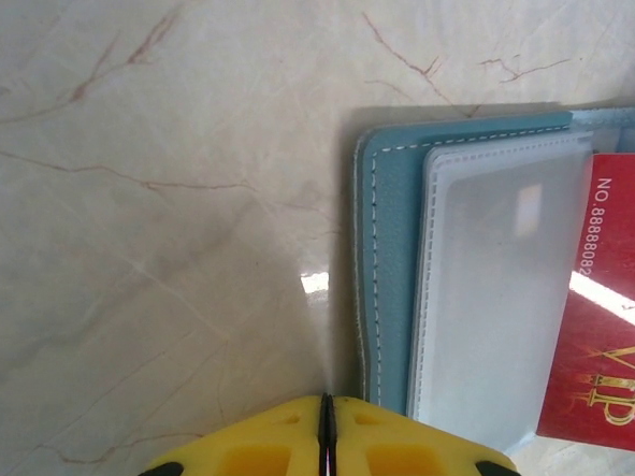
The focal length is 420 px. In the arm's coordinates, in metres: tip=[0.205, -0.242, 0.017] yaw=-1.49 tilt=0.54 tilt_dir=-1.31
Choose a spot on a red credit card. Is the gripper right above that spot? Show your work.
Red credit card: at (611, 384)
Going straight down, the gripper lands at: (323, 413)
Error right in the picture ≈ 0.080 m
Error up in the picture ≈ -0.008 m (measured in the arm's xy plane; from this camera angle, the point appears above the landing spot)
Picture right, in the arm's axes = (cos(yaw), sin(yaw)) = (cos(-1.49), sin(-1.49)) = (0.081, -0.997)
Picture up, in the arm's axes = (-sin(yaw), cos(yaw)) = (0.997, 0.081)
Move = error right × picture right + error up × picture up = 0.080 × (0.081, -0.997) + (-0.008) × (0.997, 0.081) = (-0.001, -0.080) m
New position = tip + move = (0.205, -0.242) + (-0.001, -0.080) = (0.204, -0.322) m
Length of the move = √((-0.001)² + (-0.080)²) = 0.080 m
Lined up (within 0.02 m)? 0.080 ≥ 0.02, so no
